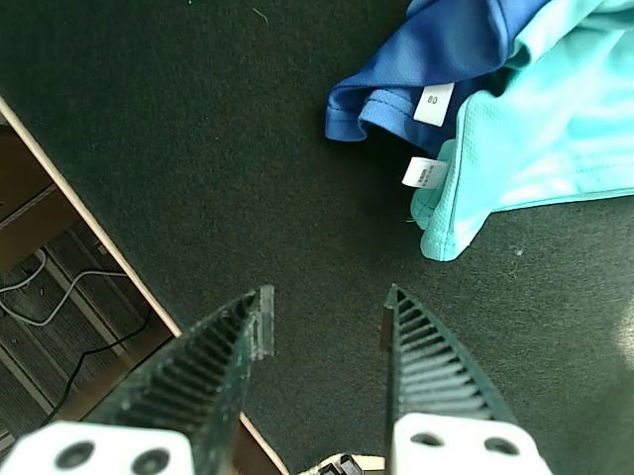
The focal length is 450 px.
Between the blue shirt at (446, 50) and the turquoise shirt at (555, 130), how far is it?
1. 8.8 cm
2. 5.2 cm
2.
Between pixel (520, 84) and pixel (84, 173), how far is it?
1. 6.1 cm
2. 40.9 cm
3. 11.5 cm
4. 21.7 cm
4.
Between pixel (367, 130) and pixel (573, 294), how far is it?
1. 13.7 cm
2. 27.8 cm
1.
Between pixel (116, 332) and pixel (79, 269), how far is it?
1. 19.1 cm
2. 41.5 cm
1.
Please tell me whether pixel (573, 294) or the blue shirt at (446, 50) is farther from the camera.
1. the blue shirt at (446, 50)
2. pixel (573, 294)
2.
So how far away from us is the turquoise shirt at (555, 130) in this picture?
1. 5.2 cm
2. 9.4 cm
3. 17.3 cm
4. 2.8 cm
3.
